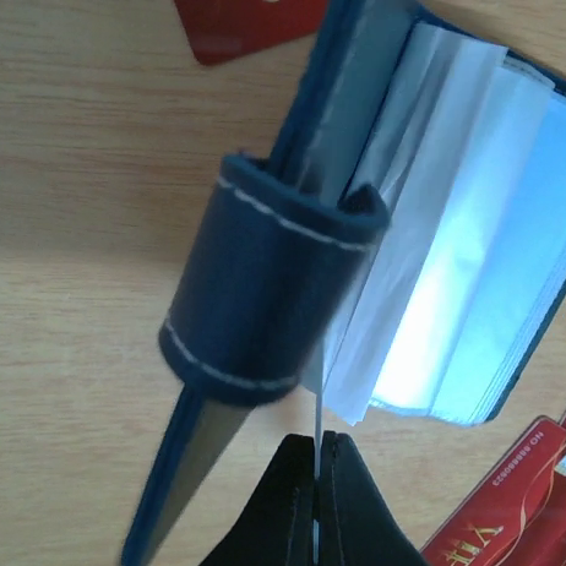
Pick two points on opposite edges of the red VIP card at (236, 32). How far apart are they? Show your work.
True size ≈ 2.9 cm
Endpoints: (186, 32), (313, 32)
Size in pixels = 313 - 186 = 127 px
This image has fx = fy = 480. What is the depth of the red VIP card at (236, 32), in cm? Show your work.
Distance from the camera = focal length × true size / size in pixels = 480 × 2.9 / 127 = 11.0 cm
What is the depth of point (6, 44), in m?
0.100
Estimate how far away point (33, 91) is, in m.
0.104
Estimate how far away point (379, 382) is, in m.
0.132
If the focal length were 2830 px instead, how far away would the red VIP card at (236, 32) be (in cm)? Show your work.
Distance from the camera = focal length × true size / size in pixels = 2830 × 2.9 / 127 = 64.6 cm
